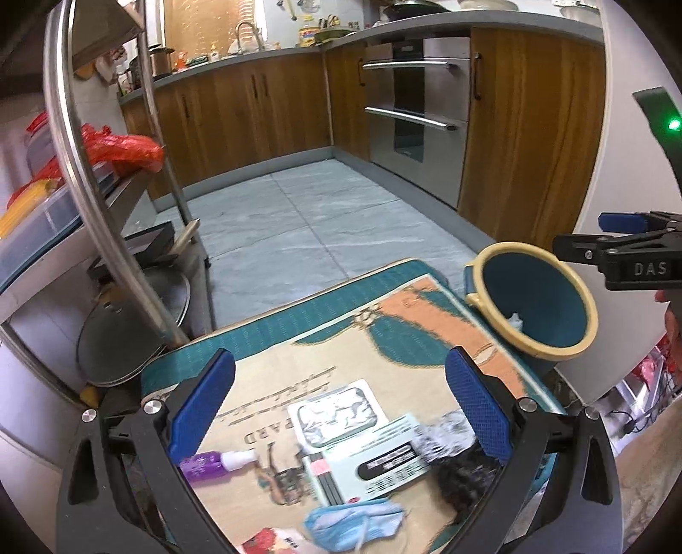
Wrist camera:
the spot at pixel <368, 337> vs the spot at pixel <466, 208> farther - the spot at pixel <466, 208>
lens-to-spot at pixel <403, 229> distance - 95 centimeters
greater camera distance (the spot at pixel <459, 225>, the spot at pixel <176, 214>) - the spot at pixel <176, 214>
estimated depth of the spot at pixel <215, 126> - 118 centimeters
